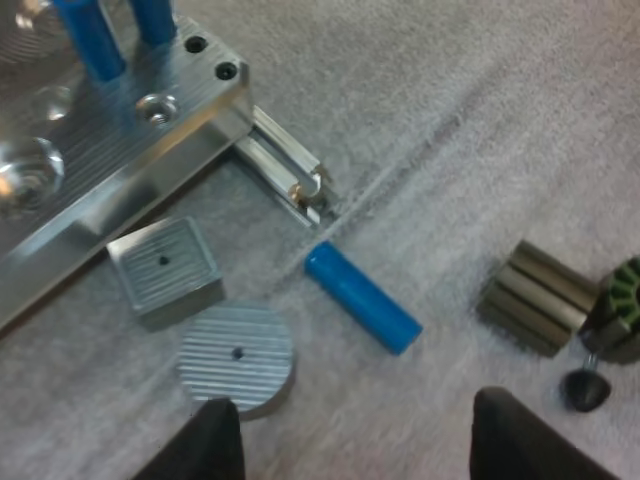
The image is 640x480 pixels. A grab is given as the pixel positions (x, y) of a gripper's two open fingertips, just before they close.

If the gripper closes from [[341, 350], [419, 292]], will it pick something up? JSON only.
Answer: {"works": true}

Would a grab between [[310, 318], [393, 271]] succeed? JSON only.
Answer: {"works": true}

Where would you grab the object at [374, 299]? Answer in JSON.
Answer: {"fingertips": [[331, 327], [387, 273]]}

